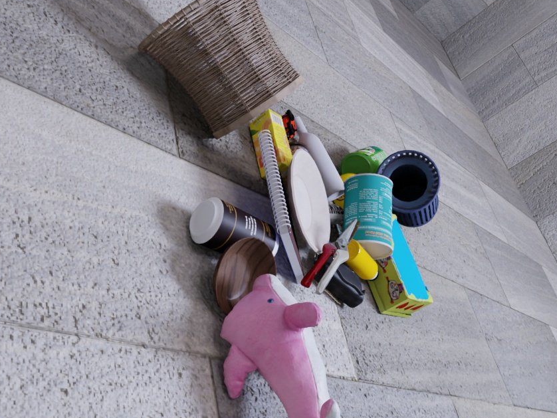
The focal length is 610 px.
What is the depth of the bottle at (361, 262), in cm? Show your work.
Edges: (347, 245), (376, 276)
Real span across the line of sight ≈ 8.2 cm
Span in the image = √((376 − 347)² + (276 − 245)²) = 42 px
Depth = focal length × real span / span in the image = 610 × 8.2 / 42 = 119.1 cm
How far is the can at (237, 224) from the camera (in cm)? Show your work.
Edges: (190, 215), (278, 249)
Real span across the line of sight ≈ 13.9 cm
Span in the image = √((278 − 190)² + (249 − 215)²) = 94 px
Depth = focal length × real span / span in the image = 610 × 13.9 / 94 = 90.2 cm
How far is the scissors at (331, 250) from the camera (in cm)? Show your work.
Edges: (358, 221), (316, 289)
Real span across the line of sight ≈ 13.9 cm
Span in the image = √((358 − 316)² + (289 − 221)²) = 80 px
Depth = focal length × real span / span in the image = 610 × 13.9 / 80 = 106.0 cm
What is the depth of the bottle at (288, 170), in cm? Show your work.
Edges: (303, 146), (285, 191)
Real span across the line of sight ≈ 9.7 cm
Span in the image = √((303 − 285)² + (191 − 146)²) = 48 px
Depth = focal length × real span / span in the image = 610 × 9.7 / 48 = 123.3 cm
